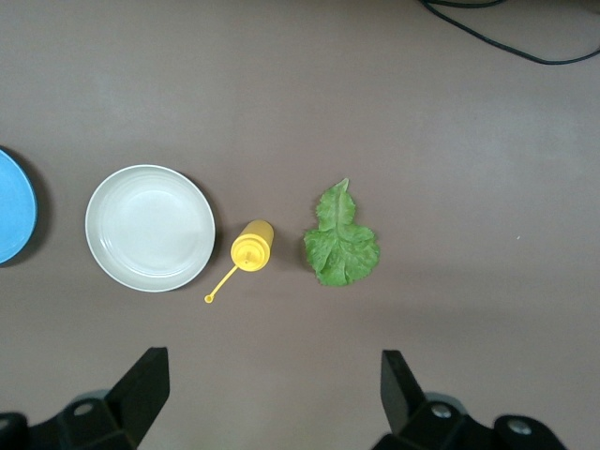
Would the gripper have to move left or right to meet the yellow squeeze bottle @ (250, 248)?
left

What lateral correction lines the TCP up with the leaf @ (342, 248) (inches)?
right: 3.1 inches

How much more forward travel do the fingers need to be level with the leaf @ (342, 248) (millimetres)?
411 millimetres

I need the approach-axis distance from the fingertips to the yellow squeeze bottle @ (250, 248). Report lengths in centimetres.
27.3 centimetres

